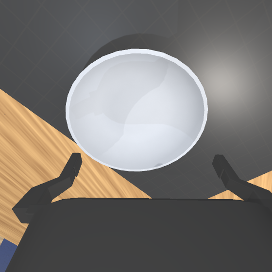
The surface at column 110, row 169 is how far from the camera?
A) 50.1 centimetres
B) 24.5 centimetres
C) 35.0 centimetres
D) 17.1 centimetres
-> B)
The bowl seen at column 136, row 110 is how far from the camera?
A) 12.7 centimetres
B) 18.5 centimetres
C) 26.8 centimetres
D) 8.8 centimetres
-> B)
The surface at column 31, row 35 is how far from the camera?
A) 14.7 centimetres
B) 27.8 centimetres
-> A)
The surface at column 15, row 132 is how far from the camera?
A) 20.5 centimetres
B) 9.8 centimetres
-> A)
The surface at column 241, row 74 is how far from the camera?
A) 16.9 centimetres
B) 34.1 centimetres
-> A)
